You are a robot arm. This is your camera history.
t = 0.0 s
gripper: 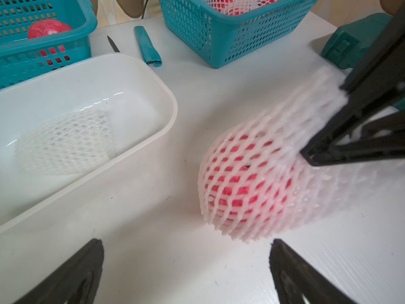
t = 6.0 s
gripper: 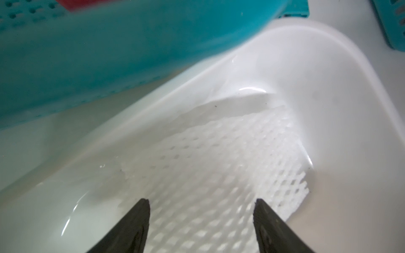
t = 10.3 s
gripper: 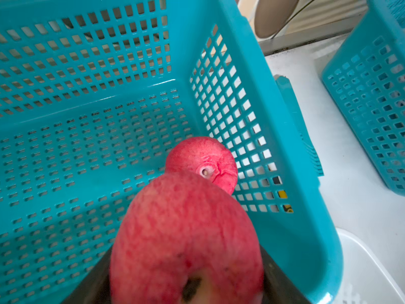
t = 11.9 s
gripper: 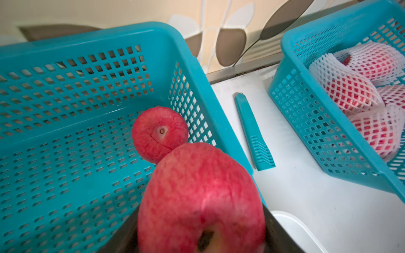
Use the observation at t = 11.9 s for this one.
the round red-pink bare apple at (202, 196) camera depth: 6 centimeters
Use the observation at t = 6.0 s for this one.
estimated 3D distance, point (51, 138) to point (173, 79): 12 centimeters
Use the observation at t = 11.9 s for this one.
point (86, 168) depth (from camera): 20 centimeters
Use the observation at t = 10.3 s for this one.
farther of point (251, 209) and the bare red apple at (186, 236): point (251, 209)
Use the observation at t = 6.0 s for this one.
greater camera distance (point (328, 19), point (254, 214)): point (328, 19)
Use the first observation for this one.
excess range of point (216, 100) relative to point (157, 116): 4 centimeters
